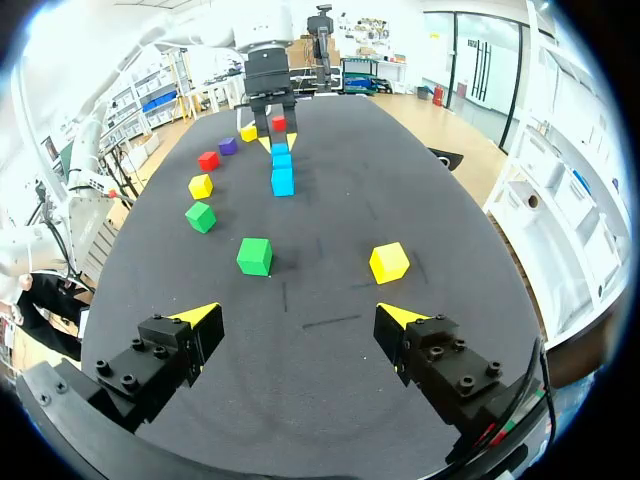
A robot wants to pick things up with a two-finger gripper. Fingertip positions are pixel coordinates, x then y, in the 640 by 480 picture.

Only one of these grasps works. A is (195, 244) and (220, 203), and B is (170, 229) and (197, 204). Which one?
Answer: A

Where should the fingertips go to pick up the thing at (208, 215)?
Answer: [[184, 218], [222, 227]]

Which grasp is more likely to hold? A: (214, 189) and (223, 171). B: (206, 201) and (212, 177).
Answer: B

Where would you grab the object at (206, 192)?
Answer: [[185, 196], [220, 189]]

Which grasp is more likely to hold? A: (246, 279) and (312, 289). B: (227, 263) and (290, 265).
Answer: B

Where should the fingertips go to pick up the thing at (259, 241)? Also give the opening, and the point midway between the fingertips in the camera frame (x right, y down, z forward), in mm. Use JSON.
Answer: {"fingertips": [[230, 257], [288, 265]], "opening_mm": 73, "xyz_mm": [-55, 33, 237]}

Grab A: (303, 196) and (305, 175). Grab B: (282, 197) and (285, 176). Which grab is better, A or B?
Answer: B

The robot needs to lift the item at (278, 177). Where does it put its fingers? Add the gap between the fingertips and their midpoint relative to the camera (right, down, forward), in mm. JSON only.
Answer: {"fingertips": [[267, 187], [301, 185]], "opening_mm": 53, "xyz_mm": [-33, -71, 321]}

